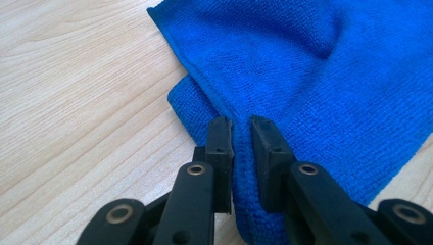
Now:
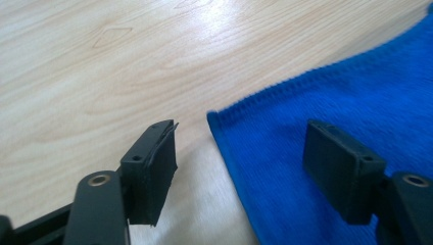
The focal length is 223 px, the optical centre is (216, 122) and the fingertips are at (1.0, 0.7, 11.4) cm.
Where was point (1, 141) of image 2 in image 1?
[3, 42]
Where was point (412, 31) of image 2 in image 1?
out of view
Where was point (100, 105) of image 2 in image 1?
[77, 17]
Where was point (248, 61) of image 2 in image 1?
out of view
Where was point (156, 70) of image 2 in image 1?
out of view
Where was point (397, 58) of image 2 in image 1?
out of view
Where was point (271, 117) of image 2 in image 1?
[195, 6]
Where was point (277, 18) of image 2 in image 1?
out of view
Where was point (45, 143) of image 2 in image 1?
[37, 41]
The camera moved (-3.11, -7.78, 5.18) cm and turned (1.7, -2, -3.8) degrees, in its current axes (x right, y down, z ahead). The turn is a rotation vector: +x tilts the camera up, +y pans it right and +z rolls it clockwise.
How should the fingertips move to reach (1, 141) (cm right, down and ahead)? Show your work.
In image 1: (3, 42)
Lens distortion: small
Corrected for the turn = (3, 42) rotated by (-1.7, 2, 3.8) degrees = (25, 39)
Parallax in y = 39 - 141 = -102 px
Pixels from centre = 39 - 122 = -83 px
Depth = (focal length × move down - pixels from centre × move ahead) / parallax = (223 × (-7.78) - (-83) × 5.18) / (-102) = (-1734.94 - (-429.94)) / (-102) = -1305 / (-102) = 12.8 cm
Right of the camera ≈ -12.5 cm
Down from the camera ≈ 1.1 cm
Offset = (right, down, depth) - fingertips = (-12.5, 1.1, 12.8) - (1.0, 0.7, 11.4) = (-13.5, 0.4, 1.4) cm
Between the fingers? no
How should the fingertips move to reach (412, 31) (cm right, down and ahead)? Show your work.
In image 1: out of view, so can't triangulate
Depth ≈ 14.7 cm
Right of the camera = (x - centre x) × depth / focal length = (412 - 216) × 14.7 / 223 = 12.9 cm
Down from the camera = (y - centre y) × depth / focal length = (31 - 122) × 14.7 / 223 = -6.0 cm
Offset = (right, down, depth) - fingertips = (12.9, -6.0, 14.7) - (1.0, 0.7, 11.4) = (11.9, -6.7, 3.3) cm
Between the fingers? no
